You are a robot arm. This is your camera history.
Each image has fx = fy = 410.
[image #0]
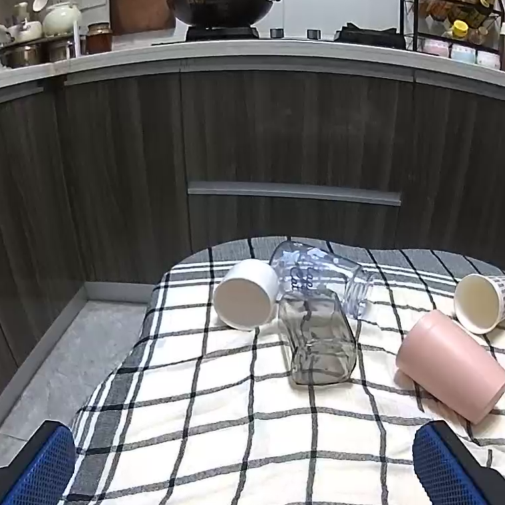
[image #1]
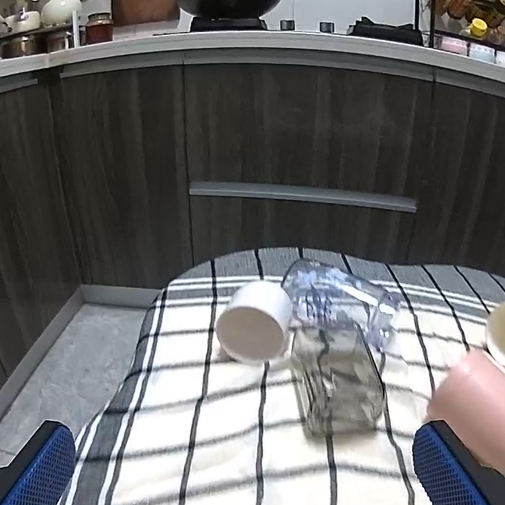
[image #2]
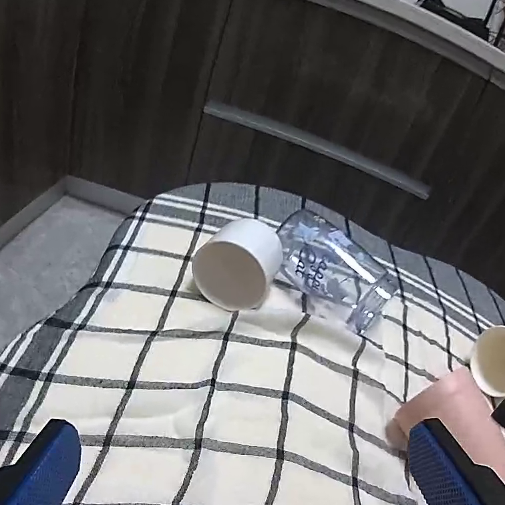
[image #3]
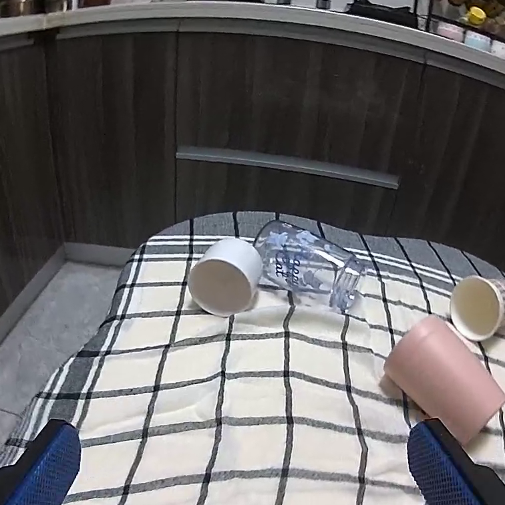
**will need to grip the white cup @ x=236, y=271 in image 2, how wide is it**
roughly 0.065 metres

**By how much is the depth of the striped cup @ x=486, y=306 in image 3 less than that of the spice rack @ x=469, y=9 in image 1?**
0.520 metres

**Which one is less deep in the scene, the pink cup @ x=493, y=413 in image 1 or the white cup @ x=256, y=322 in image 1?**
the pink cup

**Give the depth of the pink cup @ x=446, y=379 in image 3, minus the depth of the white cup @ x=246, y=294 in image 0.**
-0.138 metres

